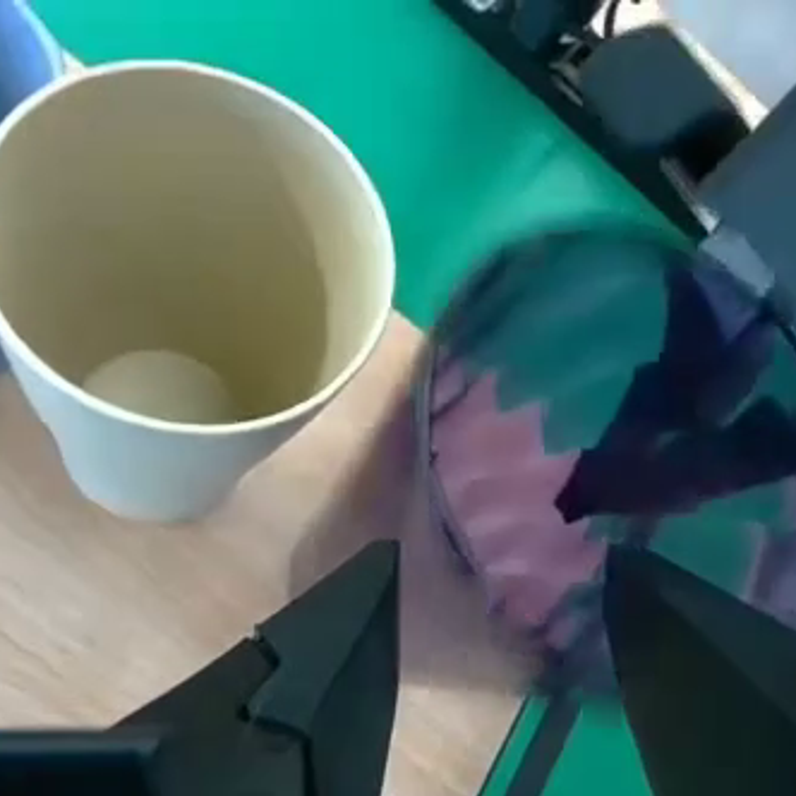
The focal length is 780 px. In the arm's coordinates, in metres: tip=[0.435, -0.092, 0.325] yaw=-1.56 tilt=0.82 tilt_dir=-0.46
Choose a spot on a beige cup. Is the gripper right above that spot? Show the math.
Beige cup: pixel (181, 236)
Spot straight below the gripper: (241, 664)
Gap right in the image ≈ -0.043 m
Gap up in the image ≈ 0.099 m
Image right, in the arm's axes = (cos(yaw), sin(yaw)) = (cos(-1.56), sin(-1.56)) = (0.011, -1.000)
Image up, in the arm's axes = (-sin(yaw), cos(yaw)) = (1.000, 0.011)
Move = gap right × image right + gap up × image up = -0.043 × (0.011, -1.000) + 0.099 × (1.000, 0.011) = (0.099, 0.044) m
Goal = tip + move = (0.435, -0.092) + (0.099, 0.044) = (0.534, -0.048) m
Distance to move = √(0.099² + 0.044²) = 0.108 m
Lined up (within 0.02 m)? 0.108 ≥ 0.02, so no
